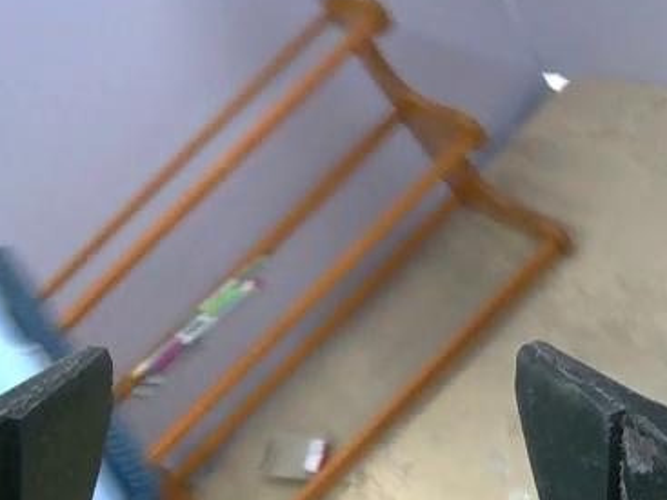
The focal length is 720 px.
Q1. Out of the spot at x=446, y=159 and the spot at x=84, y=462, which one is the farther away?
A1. the spot at x=446, y=159

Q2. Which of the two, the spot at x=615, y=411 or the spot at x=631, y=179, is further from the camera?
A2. the spot at x=631, y=179

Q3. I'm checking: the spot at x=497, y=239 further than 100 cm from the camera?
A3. no

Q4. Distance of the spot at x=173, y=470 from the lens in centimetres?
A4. approx. 81.0 cm

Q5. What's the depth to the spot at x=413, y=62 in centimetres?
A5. approx. 83.3 cm

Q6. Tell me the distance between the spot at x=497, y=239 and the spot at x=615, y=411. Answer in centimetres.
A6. approx. 69.9 cm

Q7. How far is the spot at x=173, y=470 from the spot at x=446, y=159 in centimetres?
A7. approx. 46.6 cm

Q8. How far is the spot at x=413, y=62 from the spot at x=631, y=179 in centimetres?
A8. approx. 27.4 cm

